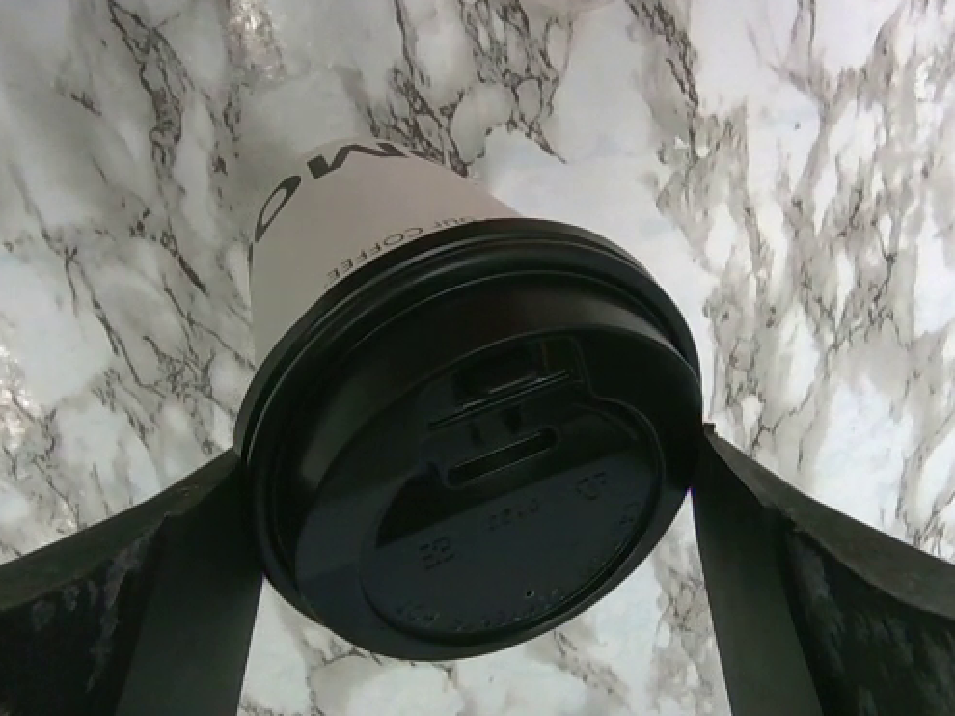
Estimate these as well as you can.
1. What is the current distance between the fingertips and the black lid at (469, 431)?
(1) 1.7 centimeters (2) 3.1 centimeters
2
